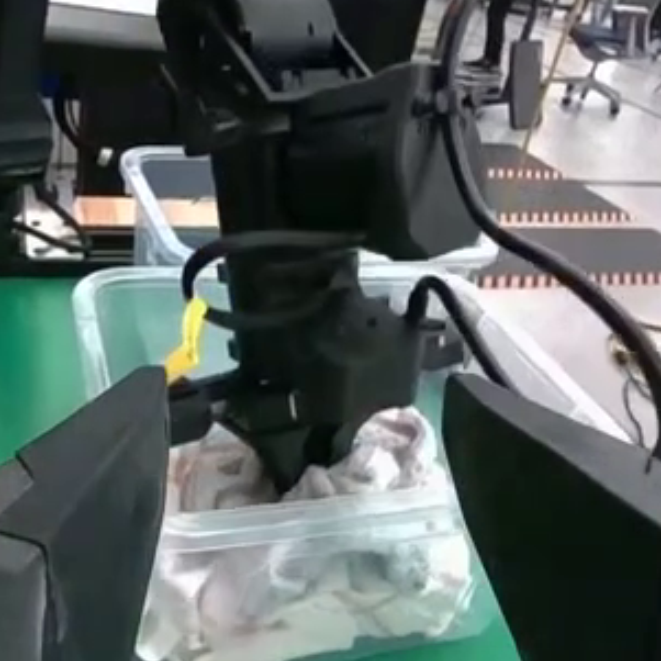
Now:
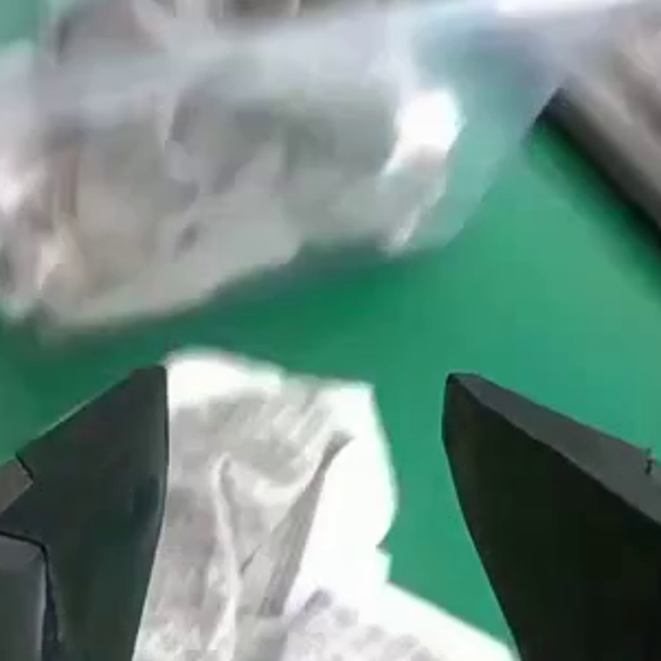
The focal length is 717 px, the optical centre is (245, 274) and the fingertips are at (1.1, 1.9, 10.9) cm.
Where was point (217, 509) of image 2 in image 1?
out of view
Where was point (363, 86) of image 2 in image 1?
[416, 541]
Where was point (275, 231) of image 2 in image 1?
[341, 627]
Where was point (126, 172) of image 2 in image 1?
[243, 581]
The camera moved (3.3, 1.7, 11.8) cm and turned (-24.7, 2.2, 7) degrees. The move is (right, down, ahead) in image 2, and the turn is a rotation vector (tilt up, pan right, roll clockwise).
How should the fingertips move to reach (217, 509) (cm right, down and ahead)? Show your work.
Match in image 1: out of view, so can't triangulate
Depth by eye ≈ 21.1 cm
Right of the camera = (x − centre x) × depth / focal length = (217 − 245) × 21.1 / 717 = -0.8 cm
Down from the camera = (y − centre y) × depth / focal length = (509 − 274) × 21.1 / 717 = 6.9 cm
From the fingertips = (right, down, depth) − fingertips = (-0.8, 6.9, 21.1) − (1.1, 1.9, 10.9) = (-1.9, 5.0, 10.2) cm
Between the fingers? no
